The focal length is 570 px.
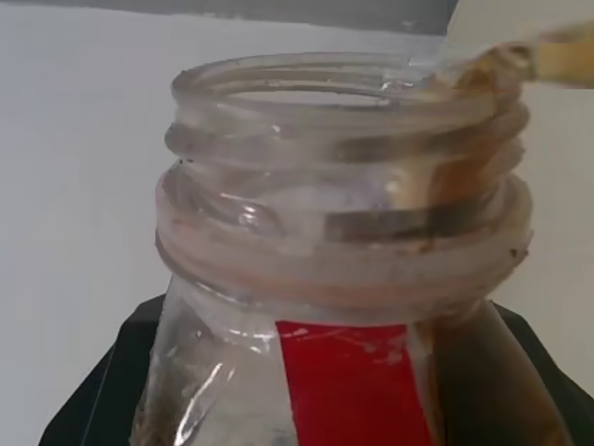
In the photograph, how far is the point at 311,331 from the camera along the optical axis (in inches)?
2.50

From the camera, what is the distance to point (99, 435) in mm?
63

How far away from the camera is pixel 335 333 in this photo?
0.064 metres

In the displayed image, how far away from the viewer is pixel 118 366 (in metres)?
0.069
